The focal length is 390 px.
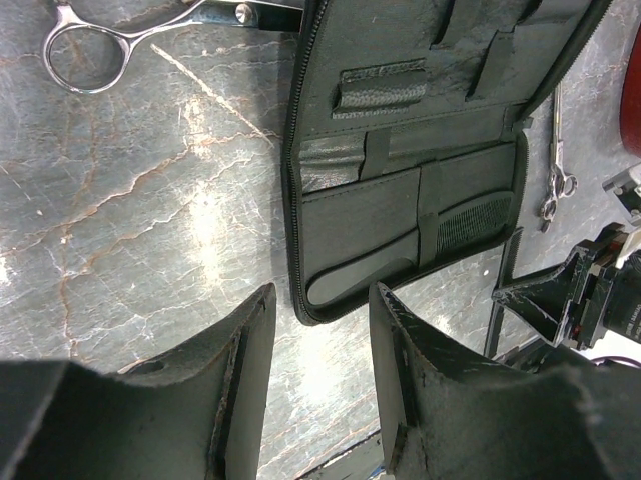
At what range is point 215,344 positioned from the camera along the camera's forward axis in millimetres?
88

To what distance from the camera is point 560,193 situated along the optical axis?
404 millimetres

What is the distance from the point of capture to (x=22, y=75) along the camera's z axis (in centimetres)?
13.4

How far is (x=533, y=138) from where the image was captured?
0.341 metres

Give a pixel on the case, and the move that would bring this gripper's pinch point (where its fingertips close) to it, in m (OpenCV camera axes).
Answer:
(466, 190), offset (0.107, -0.057, 0.147)

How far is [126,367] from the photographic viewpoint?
7.95 inches

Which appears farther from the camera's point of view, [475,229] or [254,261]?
[475,229]

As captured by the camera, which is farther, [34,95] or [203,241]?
[203,241]

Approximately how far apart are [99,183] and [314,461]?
0.298 meters

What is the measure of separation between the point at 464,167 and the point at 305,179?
0.442 ft

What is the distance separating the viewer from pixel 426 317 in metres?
0.355

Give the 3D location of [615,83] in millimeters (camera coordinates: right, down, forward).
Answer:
(289, -158, 388)

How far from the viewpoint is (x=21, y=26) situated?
0.129 m

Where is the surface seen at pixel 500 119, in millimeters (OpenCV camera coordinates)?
(126, -89, 283)

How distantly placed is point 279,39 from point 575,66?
0.287 meters

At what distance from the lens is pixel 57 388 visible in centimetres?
3.3

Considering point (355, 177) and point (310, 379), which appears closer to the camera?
point (355, 177)

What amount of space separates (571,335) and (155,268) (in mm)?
339
